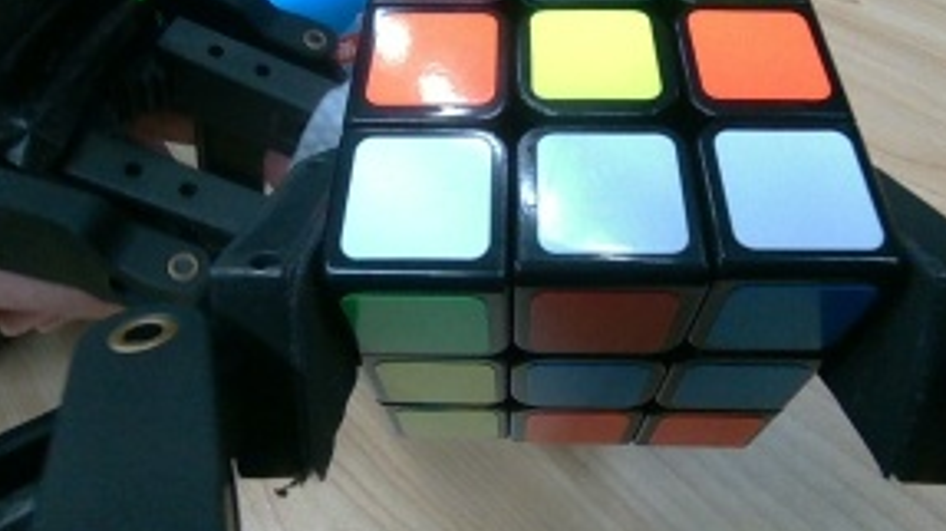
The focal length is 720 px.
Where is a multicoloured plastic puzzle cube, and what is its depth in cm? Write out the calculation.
Pixel: (611, 245)
Opposite edges: (339, 176), (872, 186)
Size in pixels = √((872 − 339)² + (186 − 176)²) = 533 px
True size ≈ 5.6 cm
Depth = focal length × true size ÷ size in pixels = 720 × 5.6 ÷ 533 = 7.6 cm
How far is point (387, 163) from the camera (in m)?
0.08
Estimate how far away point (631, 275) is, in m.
0.07
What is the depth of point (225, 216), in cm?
12.7
